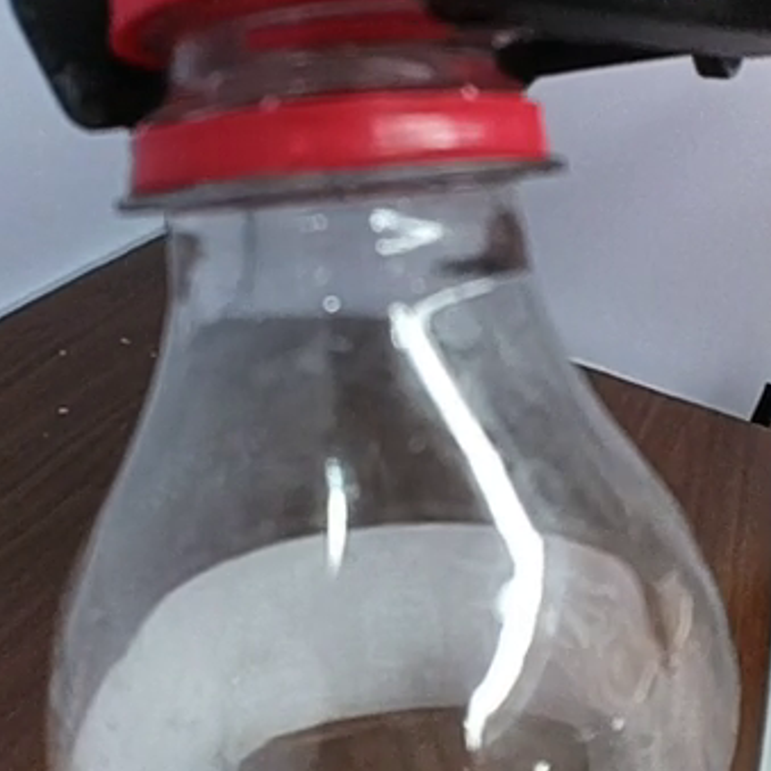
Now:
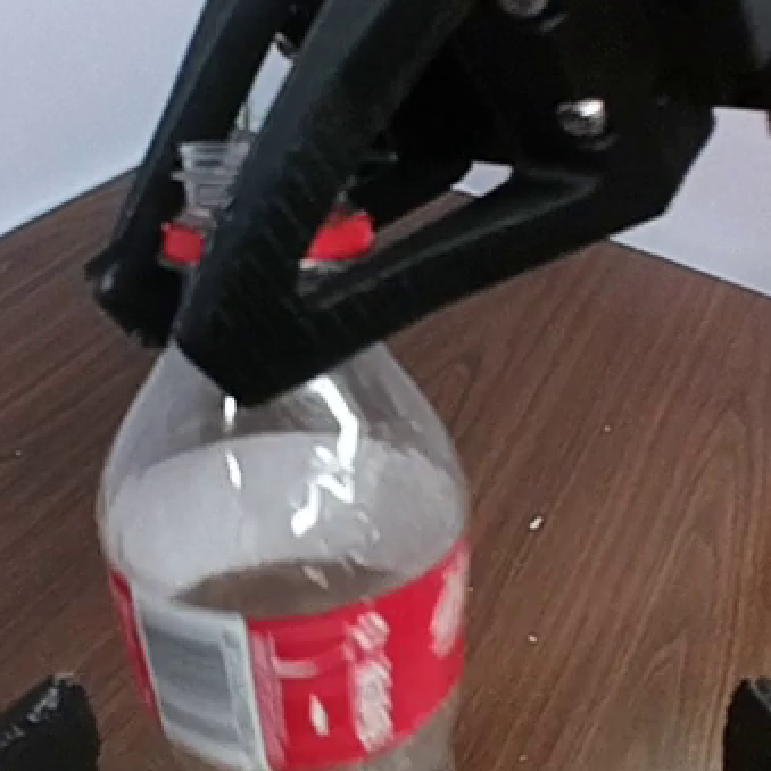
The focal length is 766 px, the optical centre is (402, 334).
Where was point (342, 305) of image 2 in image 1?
moved
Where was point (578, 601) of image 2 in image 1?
hidden
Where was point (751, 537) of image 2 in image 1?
hidden
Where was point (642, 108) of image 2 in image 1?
moved
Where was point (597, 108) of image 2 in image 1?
moved
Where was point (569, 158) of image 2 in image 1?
moved
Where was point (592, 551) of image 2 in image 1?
hidden
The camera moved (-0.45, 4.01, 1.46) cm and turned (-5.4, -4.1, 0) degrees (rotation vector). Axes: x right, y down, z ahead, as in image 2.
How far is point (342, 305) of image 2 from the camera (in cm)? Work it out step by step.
In image 1: it moved, so can't triangulate
Depth by eye ≈ 9.9 cm
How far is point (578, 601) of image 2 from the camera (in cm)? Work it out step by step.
In image 1: hidden, so can't triangulate
Depth by eye ≈ 37.0 cm
